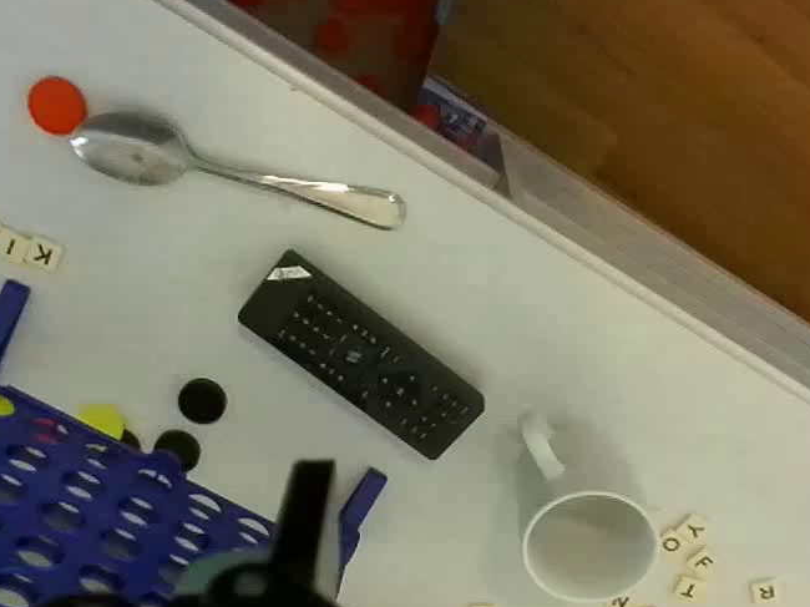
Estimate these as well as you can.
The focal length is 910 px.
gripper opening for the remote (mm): 59
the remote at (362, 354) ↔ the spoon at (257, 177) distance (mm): 124
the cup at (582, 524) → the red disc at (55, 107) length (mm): 409
